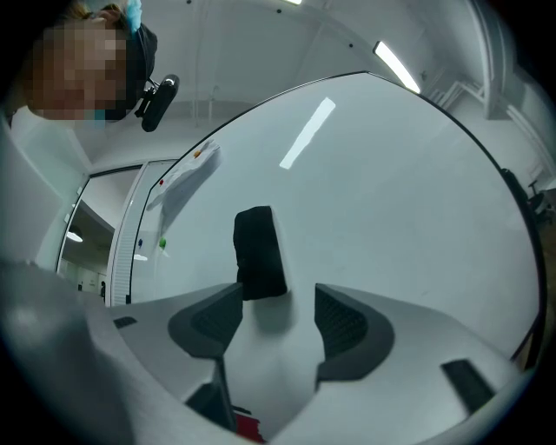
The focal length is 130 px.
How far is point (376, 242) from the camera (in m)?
0.13
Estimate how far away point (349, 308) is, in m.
0.06
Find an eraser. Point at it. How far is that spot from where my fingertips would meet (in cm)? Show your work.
Where the fingertips would meet: pixel (269, 282), depth: about 10.7 cm
Eraser: pixel (260, 252), depth: about 13.9 cm
Forward = object depth - fingertip depth = 13.9 - 10.7 = 3.2 cm
Right of the fingertips: about -1.2 cm
Down from the fingertips: about -1.9 cm
Straight-line distance = sqrt(forward^2 + right^2 + down^2) = sqrt(3.2^2 + (-1.2)^2 + (-1.9)^2) = 3.9 cm
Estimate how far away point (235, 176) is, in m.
0.26
